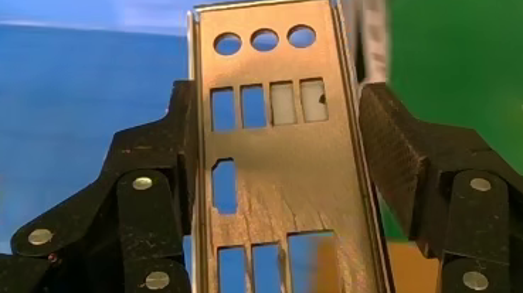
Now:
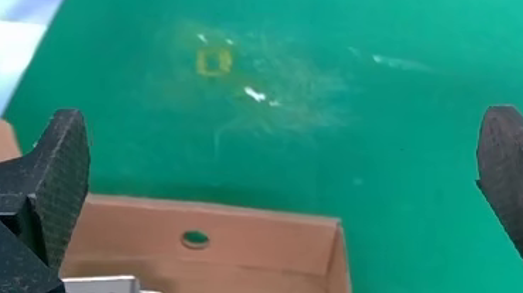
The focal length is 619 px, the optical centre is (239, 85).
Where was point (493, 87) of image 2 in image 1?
out of view
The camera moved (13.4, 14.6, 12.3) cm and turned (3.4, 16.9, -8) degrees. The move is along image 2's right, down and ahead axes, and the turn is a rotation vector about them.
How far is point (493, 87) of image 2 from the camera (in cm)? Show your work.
Match in image 1: out of view, so can't triangulate
Estimated depth ≈ 57.5 cm
